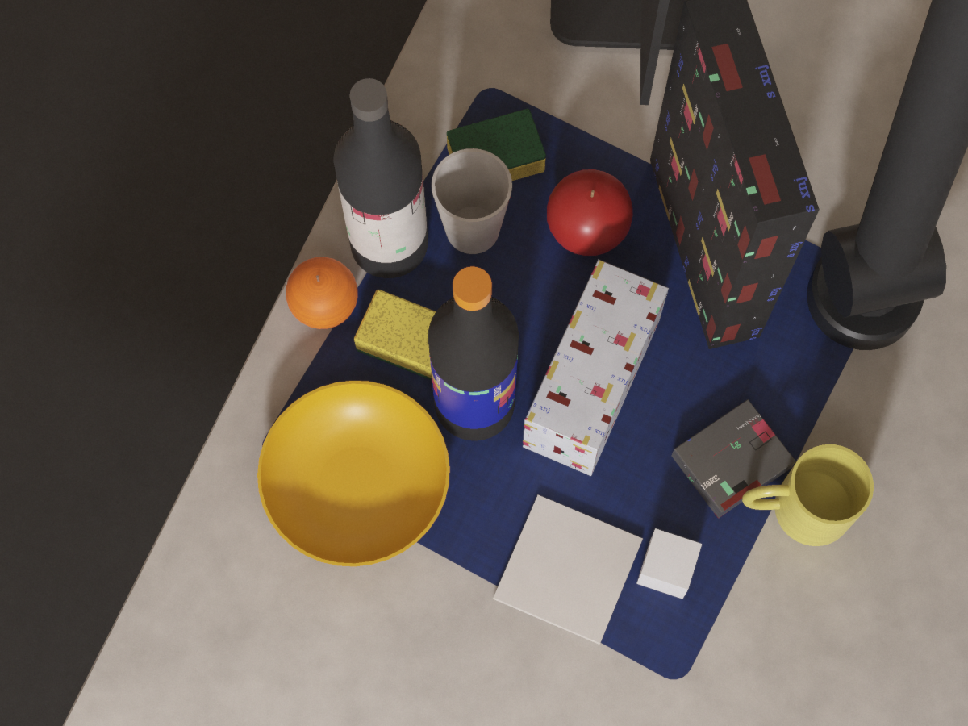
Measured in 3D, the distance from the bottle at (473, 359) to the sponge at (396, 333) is 0.21 m.
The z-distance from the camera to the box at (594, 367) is 1.47 m.
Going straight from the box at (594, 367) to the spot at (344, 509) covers 0.27 m.
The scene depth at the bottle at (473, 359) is 1.35 m.
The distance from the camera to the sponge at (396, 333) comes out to 1.54 m.
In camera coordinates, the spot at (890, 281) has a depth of 1.46 m.
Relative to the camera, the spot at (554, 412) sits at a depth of 1.46 m.
